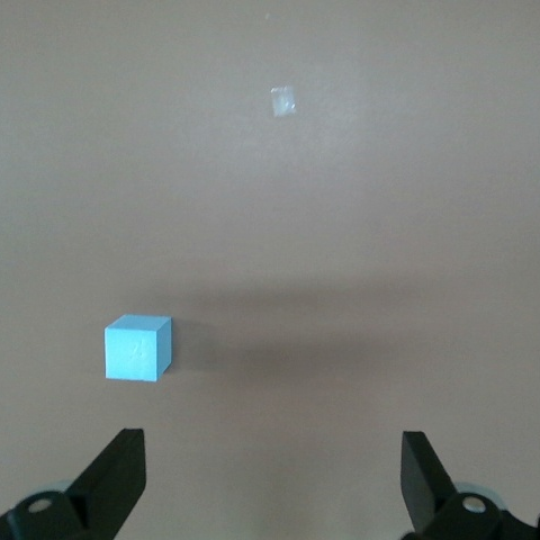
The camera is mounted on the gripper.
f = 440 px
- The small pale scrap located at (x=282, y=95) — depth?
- Close to 49.4 cm.
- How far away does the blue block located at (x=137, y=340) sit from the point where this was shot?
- Approximately 50.1 cm.
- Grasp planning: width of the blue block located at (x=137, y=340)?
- Something like 7.3 cm.
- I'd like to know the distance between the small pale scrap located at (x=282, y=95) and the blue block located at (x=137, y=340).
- Estimated: 32.6 cm.
